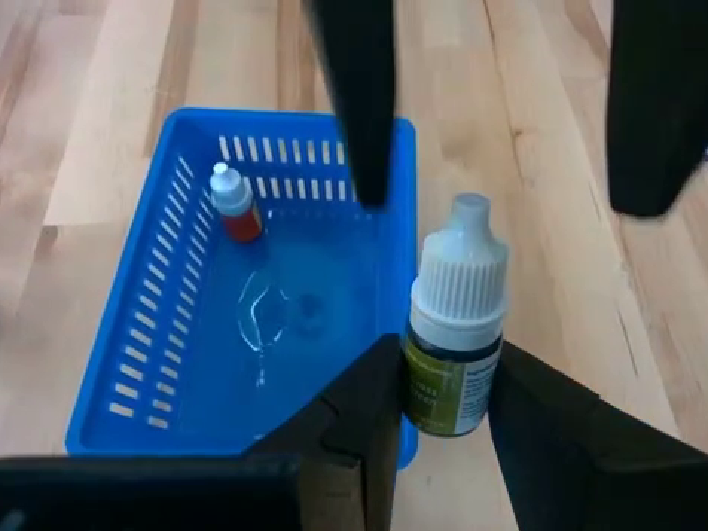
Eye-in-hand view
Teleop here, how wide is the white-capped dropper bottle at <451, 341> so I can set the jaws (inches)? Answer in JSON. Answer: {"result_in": 0.6}
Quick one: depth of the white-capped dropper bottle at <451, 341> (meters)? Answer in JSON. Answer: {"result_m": 0.082}
